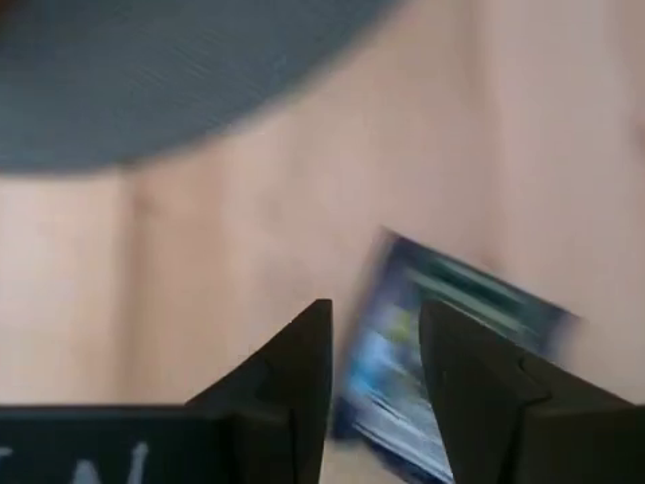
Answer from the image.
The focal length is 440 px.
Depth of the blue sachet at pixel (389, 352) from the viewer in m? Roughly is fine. roughly 0.14 m
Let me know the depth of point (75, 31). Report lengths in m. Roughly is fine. roughly 0.19 m
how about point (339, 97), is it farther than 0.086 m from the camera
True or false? true
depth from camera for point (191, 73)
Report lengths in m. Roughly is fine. roughly 0.18 m
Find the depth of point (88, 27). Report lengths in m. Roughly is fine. roughly 0.19 m
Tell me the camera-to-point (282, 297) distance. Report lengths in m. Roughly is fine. roughly 0.15 m
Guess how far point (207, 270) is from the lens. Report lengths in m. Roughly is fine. roughly 0.16 m
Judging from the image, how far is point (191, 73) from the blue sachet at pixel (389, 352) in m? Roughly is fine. roughly 0.13 m
